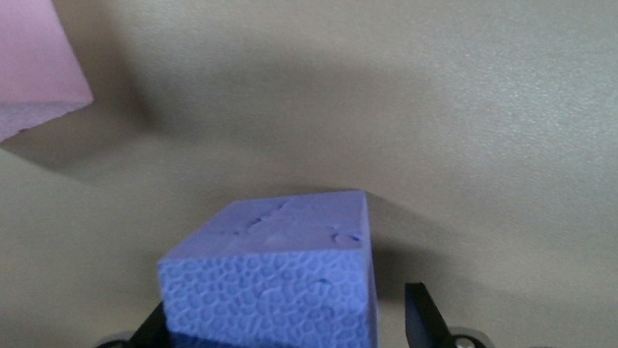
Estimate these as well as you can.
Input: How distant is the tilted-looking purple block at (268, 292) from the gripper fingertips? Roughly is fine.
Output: The gap is 6 centimetres.
